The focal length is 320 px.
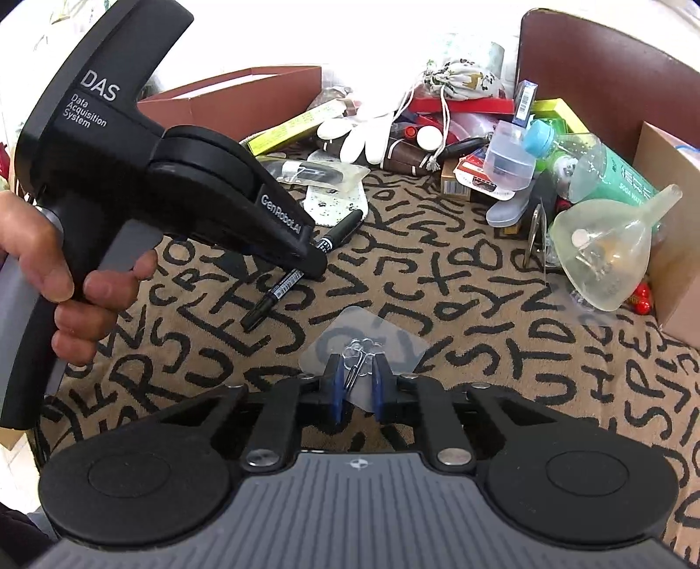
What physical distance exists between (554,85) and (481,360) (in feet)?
1.40

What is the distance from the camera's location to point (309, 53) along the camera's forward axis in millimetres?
516

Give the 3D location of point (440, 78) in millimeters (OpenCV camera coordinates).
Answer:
(93, -235, 312)

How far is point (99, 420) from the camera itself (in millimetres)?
132

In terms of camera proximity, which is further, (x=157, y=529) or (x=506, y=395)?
(x=506, y=395)

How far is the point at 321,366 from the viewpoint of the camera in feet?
0.57

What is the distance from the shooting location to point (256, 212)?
11.4cm

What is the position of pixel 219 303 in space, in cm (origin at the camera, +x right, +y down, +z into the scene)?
(-9.4, 1.3, 20.8)

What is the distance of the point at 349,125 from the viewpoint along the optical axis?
36.5 cm

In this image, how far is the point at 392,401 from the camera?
3.67 inches

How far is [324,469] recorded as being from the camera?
54 mm

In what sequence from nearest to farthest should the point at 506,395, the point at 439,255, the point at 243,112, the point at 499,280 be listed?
the point at 506,395 < the point at 499,280 < the point at 439,255 < the point at 243,112

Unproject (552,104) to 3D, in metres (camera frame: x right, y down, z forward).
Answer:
(0.233, -0.216, 0.299)

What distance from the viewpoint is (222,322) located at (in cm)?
19.5

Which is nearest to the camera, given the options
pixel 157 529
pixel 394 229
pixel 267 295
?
pixel 157 529

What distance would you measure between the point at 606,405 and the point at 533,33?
1.546 feet

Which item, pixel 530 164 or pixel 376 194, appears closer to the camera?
pixel 530 164

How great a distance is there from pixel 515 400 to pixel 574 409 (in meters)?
0.11

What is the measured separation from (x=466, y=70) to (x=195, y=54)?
735 millimetres

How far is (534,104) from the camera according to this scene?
1.092 feet

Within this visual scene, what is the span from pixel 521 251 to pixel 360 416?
19.9 cm

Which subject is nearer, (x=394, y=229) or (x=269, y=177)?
(x=269, y=177)
